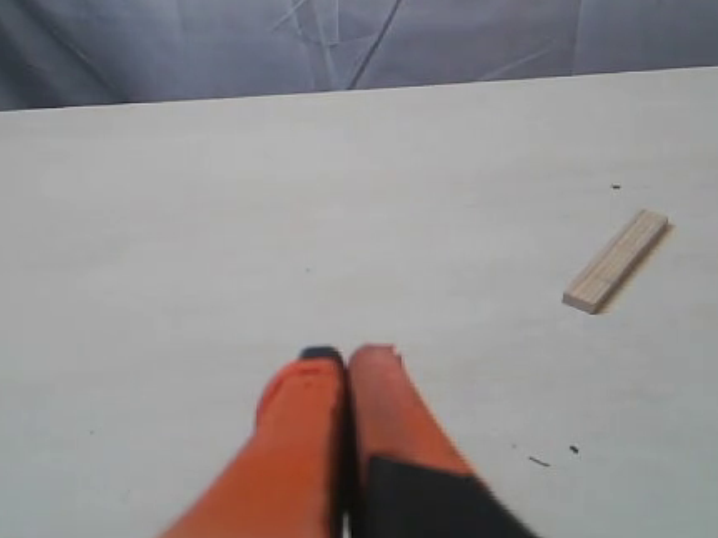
camera range to the surface at (x=304, y=179) (centimetres) = 56.7
camera range to the surface at (x=663, y=219) (centimetres) = 52.2
camera range to the surface at (x=503, y=137) (centimetres) = 62.0
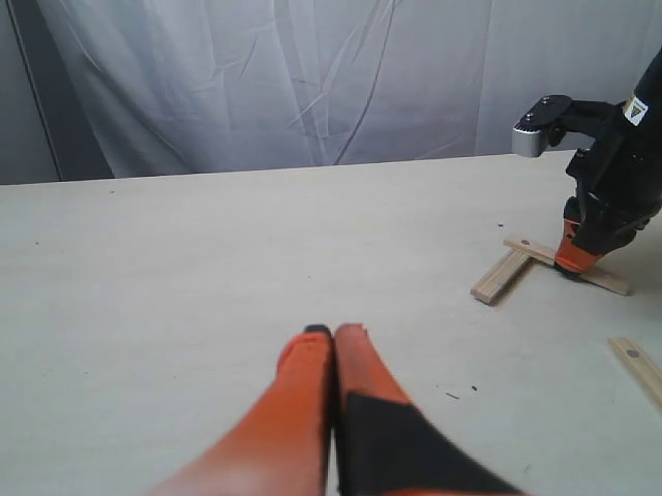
camera range to the surface at (x=518, y=362) (centimetres) = 37.8
camera range to the surface at (x=412, y=231) (centimetres) = 54.7
camera range to the surface at (x=371, y=318) (centimetres) = 42.3
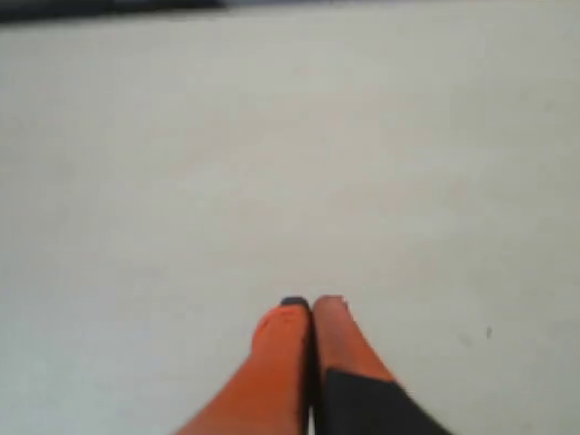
camera range to the surface at (x=258, y=380) (centimetres) = 8.3
camera range to the surface at (x=154, y=334) (centimetres) = 39.0
camera range to the surface at (x=394, y=16) (centimetres) = 56.6
